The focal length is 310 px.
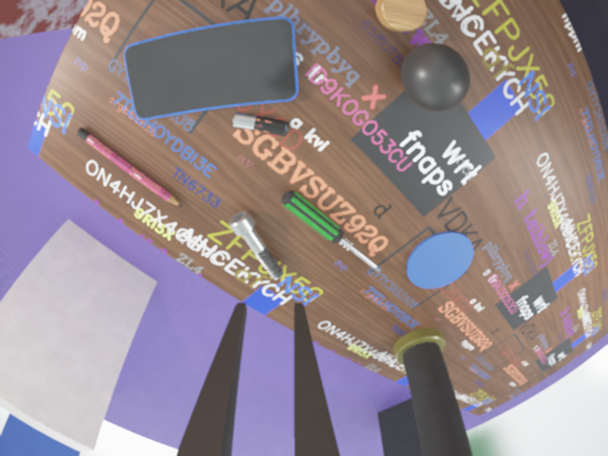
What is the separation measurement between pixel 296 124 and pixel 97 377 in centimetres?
122.8

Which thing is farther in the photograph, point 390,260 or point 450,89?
point 390,260

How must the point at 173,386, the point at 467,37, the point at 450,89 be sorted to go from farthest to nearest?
1. the point at 173,386
2. the point at 467,37
3. the point at 450,89

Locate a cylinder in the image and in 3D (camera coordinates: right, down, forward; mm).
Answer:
[401, 14], at (79, -173, 204)

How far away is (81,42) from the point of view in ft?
0.712

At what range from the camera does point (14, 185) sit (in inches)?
44.08

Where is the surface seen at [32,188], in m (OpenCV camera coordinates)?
(-1.356, -0.197, 1.138)

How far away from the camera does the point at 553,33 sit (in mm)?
212

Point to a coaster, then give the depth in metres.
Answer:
(440,259), 0.376 metres

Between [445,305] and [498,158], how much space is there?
0.239 meters

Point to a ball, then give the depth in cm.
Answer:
(435, 77), 20.3 cm

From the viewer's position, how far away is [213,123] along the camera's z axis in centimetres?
27.9

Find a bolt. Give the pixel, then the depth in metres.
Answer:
(255, 242), 0.335 metres

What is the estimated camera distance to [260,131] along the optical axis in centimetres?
27.4

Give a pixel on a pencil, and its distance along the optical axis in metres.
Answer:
(126, 166), 0.290 metres

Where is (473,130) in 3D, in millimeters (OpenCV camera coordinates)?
(177, -102, 283)

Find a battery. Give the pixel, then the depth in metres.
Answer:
(260,123), 0.267 metres

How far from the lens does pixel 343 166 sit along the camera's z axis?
0.307 metres

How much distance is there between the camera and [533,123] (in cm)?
27.3

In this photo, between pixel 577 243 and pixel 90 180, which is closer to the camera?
pixel 90 180

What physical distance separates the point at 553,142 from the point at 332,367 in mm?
1958

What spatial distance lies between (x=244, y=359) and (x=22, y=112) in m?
1.882

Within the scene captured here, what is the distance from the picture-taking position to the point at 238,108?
0.272 m
